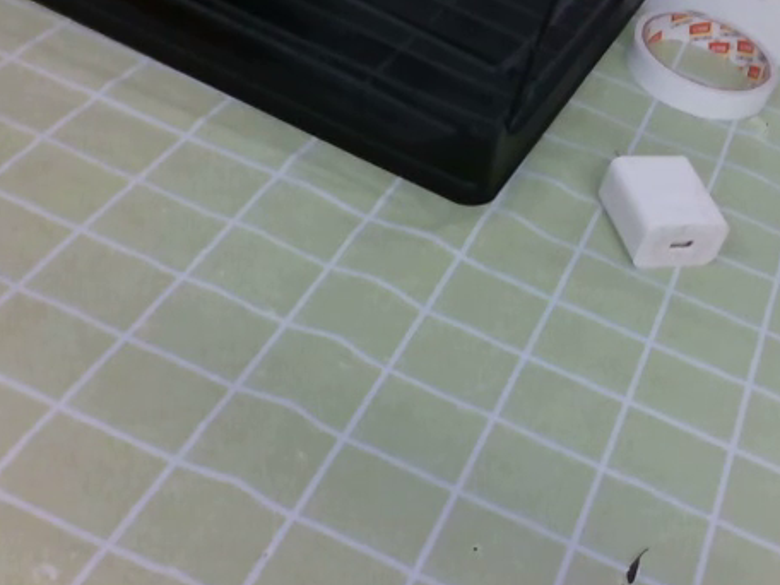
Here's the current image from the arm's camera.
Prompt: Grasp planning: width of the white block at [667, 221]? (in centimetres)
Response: Around 5 centimetres, I'd say.

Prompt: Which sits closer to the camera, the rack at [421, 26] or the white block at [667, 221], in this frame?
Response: I'd say the white block.

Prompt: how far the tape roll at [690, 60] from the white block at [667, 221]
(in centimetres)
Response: My estimate is 20 centimetres.

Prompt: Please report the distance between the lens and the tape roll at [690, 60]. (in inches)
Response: Maybe 26 inches.

